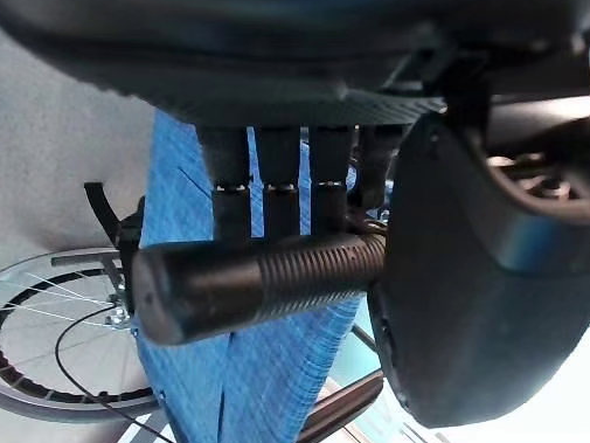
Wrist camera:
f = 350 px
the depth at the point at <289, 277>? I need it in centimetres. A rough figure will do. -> 10 cm
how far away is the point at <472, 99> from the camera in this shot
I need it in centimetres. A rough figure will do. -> 5 cm
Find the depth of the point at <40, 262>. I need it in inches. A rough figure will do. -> 30 in
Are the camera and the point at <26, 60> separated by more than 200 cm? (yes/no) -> No
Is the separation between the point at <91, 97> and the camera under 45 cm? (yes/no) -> No
